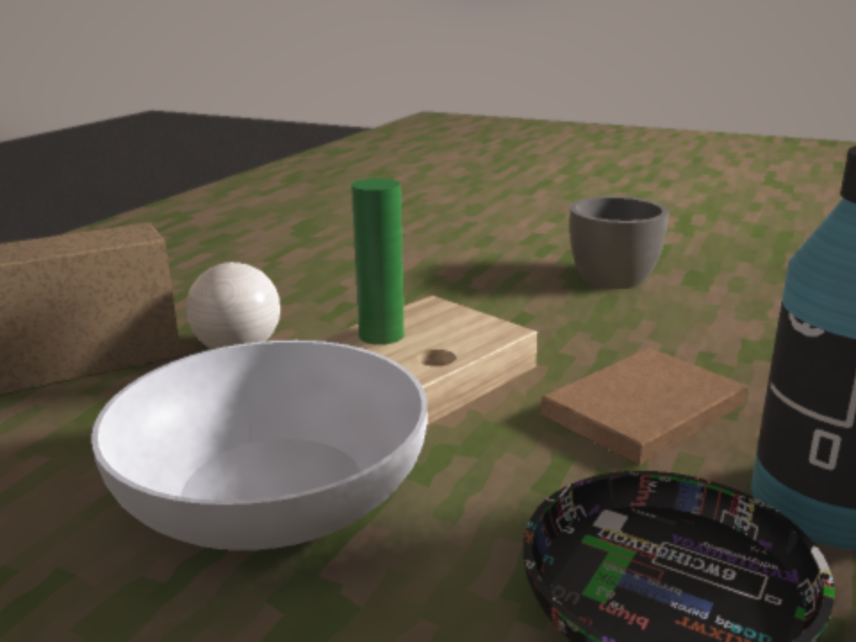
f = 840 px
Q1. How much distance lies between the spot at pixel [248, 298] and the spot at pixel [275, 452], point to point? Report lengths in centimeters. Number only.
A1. 8.9

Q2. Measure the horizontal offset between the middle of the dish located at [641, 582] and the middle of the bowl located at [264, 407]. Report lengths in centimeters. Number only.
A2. 13.5

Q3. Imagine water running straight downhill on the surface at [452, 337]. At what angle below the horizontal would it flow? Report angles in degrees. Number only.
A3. 0

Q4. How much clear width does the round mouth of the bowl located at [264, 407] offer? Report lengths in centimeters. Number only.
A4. 10.5

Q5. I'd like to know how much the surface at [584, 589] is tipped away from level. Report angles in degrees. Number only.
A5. 0

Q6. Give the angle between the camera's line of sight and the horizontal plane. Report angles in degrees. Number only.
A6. 23

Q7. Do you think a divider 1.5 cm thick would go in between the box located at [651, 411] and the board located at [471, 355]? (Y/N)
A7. Y

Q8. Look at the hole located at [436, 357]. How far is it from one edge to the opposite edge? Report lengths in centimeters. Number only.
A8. 1.7

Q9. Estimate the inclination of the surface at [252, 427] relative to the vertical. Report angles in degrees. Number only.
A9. 56

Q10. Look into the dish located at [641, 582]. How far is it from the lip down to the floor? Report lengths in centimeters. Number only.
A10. 1.0

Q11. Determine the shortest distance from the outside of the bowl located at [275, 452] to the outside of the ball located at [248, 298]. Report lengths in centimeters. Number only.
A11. 4.7

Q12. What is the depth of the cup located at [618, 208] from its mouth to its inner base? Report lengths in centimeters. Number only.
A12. 3.6

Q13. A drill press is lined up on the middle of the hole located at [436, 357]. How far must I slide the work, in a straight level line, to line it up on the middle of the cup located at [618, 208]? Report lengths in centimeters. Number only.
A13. 17.5

